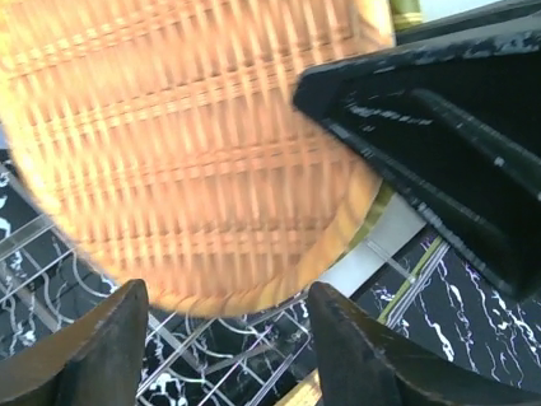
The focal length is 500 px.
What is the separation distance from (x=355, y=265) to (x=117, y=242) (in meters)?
0.10

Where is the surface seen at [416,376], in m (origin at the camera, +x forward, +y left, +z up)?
(0.079, -0.023, -0.028)

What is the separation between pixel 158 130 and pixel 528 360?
2.198 ft

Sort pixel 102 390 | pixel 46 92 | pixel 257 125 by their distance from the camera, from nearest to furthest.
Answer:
pixel 102 390 < pixel 257 125 < pixel 46 92

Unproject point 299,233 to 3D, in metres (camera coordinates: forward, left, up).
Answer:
(0.179, -0.010, -0.011)

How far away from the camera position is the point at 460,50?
0.11 m

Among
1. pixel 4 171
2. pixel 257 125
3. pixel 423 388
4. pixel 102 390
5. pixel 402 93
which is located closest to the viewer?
pixel 423 388

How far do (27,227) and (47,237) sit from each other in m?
0.03

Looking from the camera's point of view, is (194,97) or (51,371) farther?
(194,97)

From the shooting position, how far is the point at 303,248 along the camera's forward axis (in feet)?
0.59

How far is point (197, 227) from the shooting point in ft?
0.65

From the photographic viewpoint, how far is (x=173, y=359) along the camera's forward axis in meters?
0.52

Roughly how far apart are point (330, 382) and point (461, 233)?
0.05 meters

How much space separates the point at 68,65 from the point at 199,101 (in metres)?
0.06

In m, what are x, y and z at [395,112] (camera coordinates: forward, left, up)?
(0.127, -0.031, 0.022)

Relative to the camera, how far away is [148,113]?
19.8 cm

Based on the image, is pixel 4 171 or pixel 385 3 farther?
pixel 4 171

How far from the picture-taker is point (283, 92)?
167 mm

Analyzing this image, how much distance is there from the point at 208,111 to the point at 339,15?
0.194ft

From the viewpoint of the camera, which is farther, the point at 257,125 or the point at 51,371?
the point at 257,125

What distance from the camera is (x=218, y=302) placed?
191mm

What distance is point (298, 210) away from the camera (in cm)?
17.8

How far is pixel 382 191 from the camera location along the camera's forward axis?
161 mm
